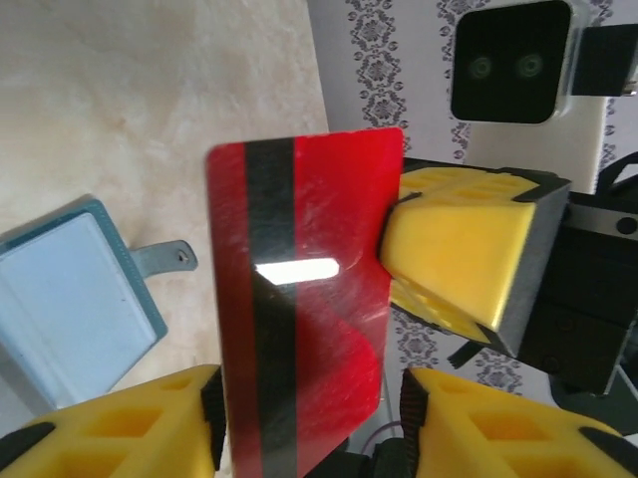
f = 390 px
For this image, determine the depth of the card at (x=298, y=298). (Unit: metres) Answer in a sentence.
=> Judging by eye, the card at (x=298, y=298) is 0.082 m from the camera.
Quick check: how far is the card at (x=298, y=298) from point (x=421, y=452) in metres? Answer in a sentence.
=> Going straight from the card at (x=298, y=298) to point (x=421, y=452) covers 0.042 m.
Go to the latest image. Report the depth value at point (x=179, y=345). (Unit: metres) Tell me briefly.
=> The z-distance from the camera to point (x=179, y=345) is 0.295 m.
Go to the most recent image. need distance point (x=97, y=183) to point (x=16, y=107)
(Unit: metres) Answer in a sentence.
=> The actual distance between point (x=97, y=183) and point (x=16, y=107) is close to 0.057 m.
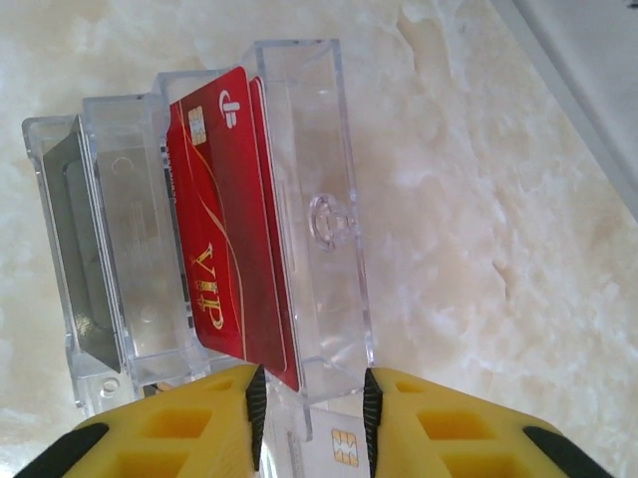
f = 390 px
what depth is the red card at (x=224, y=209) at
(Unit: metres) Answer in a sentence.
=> Along the camera's viewing axis, the red card at (x=224, y=209) is 0.116 m out.
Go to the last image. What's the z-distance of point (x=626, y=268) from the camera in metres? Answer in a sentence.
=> Relative to the camera, point (x=626, y=268) sits at a depth of 0.293 m.
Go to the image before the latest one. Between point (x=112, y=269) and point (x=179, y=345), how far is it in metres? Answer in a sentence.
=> Measured in 3D, the distance from point (x=179, y=345) to point (x=112, y=269) is 0.085 m.
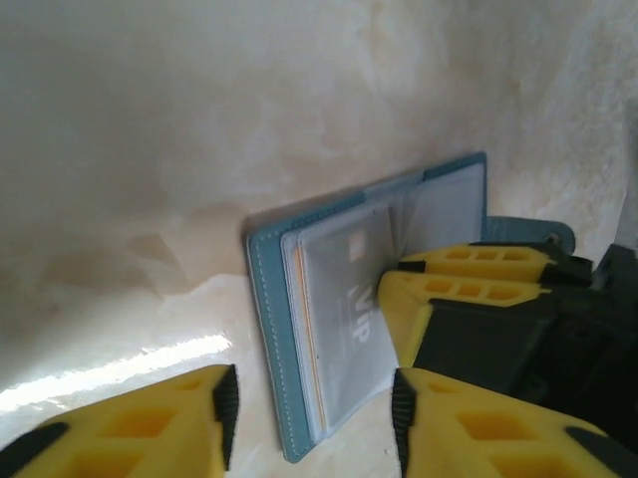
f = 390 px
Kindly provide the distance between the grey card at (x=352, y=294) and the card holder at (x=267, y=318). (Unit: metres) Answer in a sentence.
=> The grey card at (x=352, y=294) and the card holder at (x=267, y=318) are 0.041 m apart.
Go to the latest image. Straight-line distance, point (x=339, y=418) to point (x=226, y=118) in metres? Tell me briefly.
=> The straight-line distance between point (x=339, y=418) and point (x=226, y=118) is 0.133 m.
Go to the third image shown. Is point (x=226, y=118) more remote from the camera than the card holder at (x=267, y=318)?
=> No.
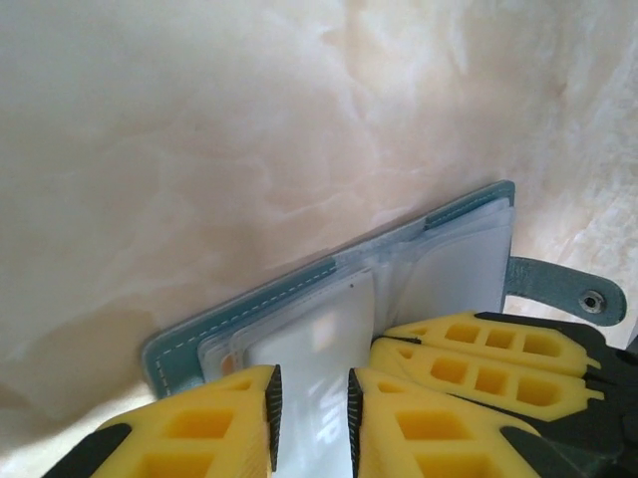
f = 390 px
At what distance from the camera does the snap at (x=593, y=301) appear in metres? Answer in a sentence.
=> The camera is separated from the snap at (x=593, y=301) by 0.164 m.
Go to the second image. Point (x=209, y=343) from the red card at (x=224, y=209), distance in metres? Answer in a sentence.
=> The segment joining point (x=209, y=343) and the red card at (x=224, y=209) has a length of 0.051 m.
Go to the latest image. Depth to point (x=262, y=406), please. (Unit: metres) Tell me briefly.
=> Point (x=262, y=406) sits 0.072 m from the camera.
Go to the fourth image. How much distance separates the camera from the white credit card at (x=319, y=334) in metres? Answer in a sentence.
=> Along the camera's viewing axis, the white credit card at (x=319, y=334) is 0.116 m out.
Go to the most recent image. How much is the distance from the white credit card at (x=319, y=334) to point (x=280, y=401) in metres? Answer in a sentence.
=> Measured point to point, the white credit card at (x=319, y=334) and point (x=280, y=401) are 0.026 m apart.
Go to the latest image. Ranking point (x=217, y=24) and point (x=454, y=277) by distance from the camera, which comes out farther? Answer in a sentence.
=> Between point (x=217, y=24) and point (x=454, y=277), the more distant from the lens is point (x=454, y=277).
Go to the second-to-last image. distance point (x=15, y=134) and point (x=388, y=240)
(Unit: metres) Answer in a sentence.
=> Measured in 3D, the distance from point (x=15, y=134) to point (x=388, y=240) is 0.135 m.
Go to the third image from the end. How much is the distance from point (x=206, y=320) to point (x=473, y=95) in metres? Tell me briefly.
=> The straight-line distance between point (x=206, y=320) and point (x=473, y=95) is 0.206 m.
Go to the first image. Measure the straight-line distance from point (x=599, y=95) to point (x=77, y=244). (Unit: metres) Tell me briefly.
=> The 3D distance between point (x=599, y=95) and point (x=77, y=244) comes to 0.254 m.
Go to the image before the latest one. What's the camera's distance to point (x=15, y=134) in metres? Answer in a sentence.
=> The estimated depth of point (x=15, y=134) from the camera is 0.086 m.
